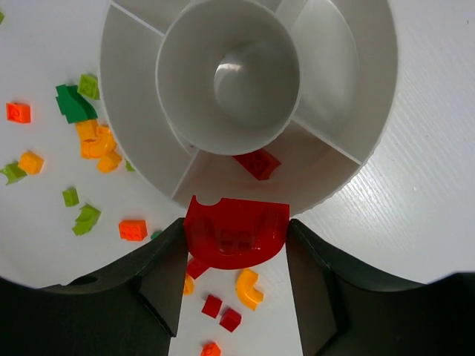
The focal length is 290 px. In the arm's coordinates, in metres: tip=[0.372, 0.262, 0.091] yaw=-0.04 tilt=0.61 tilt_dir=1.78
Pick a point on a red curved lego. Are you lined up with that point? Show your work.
Red curved lego: pixel (233, 233)
Going straight down, the gripper lands at: (237, 223)
Error right in the picture ≈ 0.001 m
Error up in the picture ≈ 0.001 m
Picture right, in the arm's axes = (cos(yaw), sin(yaw)) = (cos(-0.04), sin(-0.04)) = (0.999, -0.040)
Picture up, in the arm's axes = (-sin(yaw), cos(yaw)) = (0.040, 0.999)
Move = error right × picture right + error up × picture up = 0.001 × (0.999, -0.040) + 0.001 × (0.040, 0.999) = (0.001, 0.001) m
Target = tip + move = (0.372, 0.262) + (0.001, 0.001) = (0.373, 0.263) m
Distance to move = √(0.001² + 0.001²) = 0.001 m
Lined up (within 0.02 m)? 0.001 < 0.02, so yes
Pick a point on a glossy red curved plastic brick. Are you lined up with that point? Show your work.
Glossy red curved plastic brick: pixel (260, 162)
Going straight down, the gripper lands at: (237, 223)
Error right in the picture ≈ 0.005 m
Error up in the picture ≈ 0.018 m
Picture right, in the arm's axes = (cos(yaw), sin(yaw)) = (cos(-0.04), sin(-0.04)) = (0.999, -0.040)
Picture up, in the arm's axes = (-sin(yaw), cos(yaw)) = (0.040, 0.999)
Move = error right × picture right + error up × picture up = 0.005 × (0.999, -0.040) + 0.018 × (0.040, 0.999) = (0.006, 0.018) m
Target = tip + move = (0.372, 0.262) + (0.006, 0.018) = (0.378, 0.280) m
Distance to move = √(0.006² + 0.018²) = 0.019 m
Lined up (within 0.02 m)? 0.019 < 0.02, so yes
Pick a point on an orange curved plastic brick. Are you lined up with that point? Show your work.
Orange curved plastic brick: pixel (249, 297)
Going straight down, the gripper lands at: (237, 223)
Error right in the picture ≈ -0.007 m (measured in the arm's xy plane; from this camera angle, the point appears right of the landing spot)
Error up in the picture ≈ -0.121 m
Picture right, in the arm's axes = (cos(yaw), sin(yaw)) = (cos(-0.04), sin(-0.04)) = (0.999, -0.040)
Picture up, in the arm's axes = (-sin(yaw), cos(yaw)) = (0.040, 0.999)
Move = error right × picture right + error up × picture up = -0.007 × (0.999, -0.040) + (-0.121) × (0.040, 0.999) = (-0.012, -0.121) m
Target = tip + move = (0.372, 0.262) + (-0.012, -0.121) = (0.360, 0.141) m
Distance to move = √((-0.012)² + (-0.121)²) = 0.122 m
Lined up (within 0.02 m)? 0.122 ≥ 0.02, so no
